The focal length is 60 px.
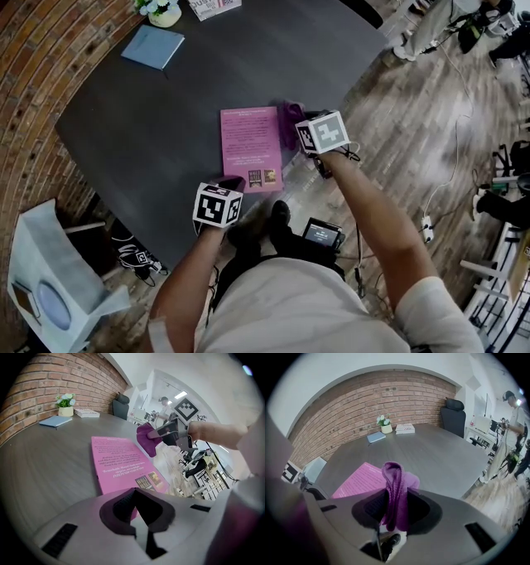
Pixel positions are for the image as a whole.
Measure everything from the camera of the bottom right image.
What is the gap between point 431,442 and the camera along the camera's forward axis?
0.366m

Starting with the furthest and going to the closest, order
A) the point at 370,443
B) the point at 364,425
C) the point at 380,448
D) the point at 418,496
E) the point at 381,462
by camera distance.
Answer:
the point at 364,425, the point at 370,443, the point at 380,448, the point at 381,462, the point at 418,496

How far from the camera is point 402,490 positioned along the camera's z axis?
0.275ft

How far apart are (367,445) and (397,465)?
0.443 metres

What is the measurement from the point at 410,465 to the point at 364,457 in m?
0.259

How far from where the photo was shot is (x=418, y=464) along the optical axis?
0.810ft

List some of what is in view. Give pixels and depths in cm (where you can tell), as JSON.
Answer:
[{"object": "book", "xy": [362, 479], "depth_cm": 19.1}, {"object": "black chair", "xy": [454, 415]}, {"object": "cloth", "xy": [394, 486], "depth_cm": 8.7}, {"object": "standing person", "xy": [509, 423]}]

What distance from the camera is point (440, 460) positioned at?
0.245m

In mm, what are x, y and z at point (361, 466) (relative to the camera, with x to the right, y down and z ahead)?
(-146, 37, 238)

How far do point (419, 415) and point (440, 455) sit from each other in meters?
0.695

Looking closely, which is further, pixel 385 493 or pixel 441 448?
pixel 441 448

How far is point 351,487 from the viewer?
0.547 ft

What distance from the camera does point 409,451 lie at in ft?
1.058

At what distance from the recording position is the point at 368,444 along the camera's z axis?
47.5 centimetres

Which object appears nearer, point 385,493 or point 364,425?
point 385,493

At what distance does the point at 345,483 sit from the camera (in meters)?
0.179

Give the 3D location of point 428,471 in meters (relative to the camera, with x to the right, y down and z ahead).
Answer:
(0.117, 0.050, 0.215)

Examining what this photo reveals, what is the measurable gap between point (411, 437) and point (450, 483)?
38.4 cm
